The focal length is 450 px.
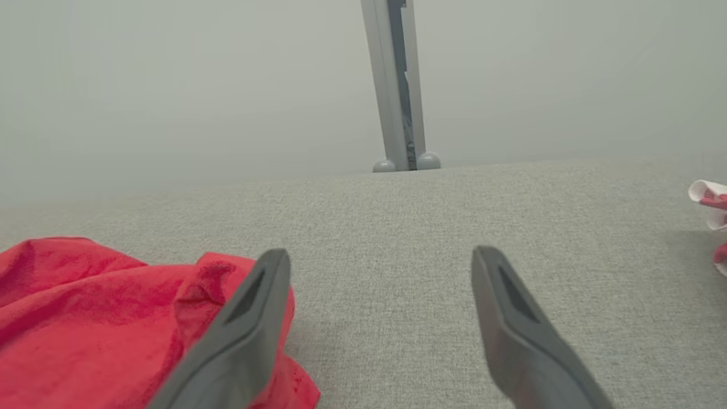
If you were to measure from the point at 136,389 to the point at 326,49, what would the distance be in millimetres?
578

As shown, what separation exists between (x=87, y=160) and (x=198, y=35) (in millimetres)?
350

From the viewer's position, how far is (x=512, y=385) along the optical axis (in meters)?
0.079

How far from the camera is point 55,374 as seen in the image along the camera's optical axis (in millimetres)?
238

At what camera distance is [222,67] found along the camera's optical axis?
28.22 inches

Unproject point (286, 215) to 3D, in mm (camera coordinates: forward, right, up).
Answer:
(402, -69, -10)

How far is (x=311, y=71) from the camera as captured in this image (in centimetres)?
70.3

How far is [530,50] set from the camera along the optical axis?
0.644 m

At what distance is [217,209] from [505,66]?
1.524 feet

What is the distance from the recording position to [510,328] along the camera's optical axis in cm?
8.0

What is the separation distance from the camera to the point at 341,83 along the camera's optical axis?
2.319ft

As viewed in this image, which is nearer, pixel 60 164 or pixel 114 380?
pixel 114 380

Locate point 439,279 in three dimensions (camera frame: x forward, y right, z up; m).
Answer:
(0.291, 0.048, -0.049)

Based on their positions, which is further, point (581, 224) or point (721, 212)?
point (581, 224)

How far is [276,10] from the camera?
66.0 cm

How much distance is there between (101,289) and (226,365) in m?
0.227

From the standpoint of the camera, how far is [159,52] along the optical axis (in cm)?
71.7

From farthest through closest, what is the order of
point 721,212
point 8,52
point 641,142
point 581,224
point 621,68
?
point 8,52
point 641,142
point 621,68
point 581,224
point 721,212

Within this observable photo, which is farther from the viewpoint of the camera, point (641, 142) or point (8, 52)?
point (8, 52)

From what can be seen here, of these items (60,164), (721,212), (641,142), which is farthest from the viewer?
(60,164)

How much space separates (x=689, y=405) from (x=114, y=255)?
0.348m

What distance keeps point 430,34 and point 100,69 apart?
0.532 meters

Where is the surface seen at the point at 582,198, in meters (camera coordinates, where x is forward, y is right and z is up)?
(0.359, 0.176, 0.005)
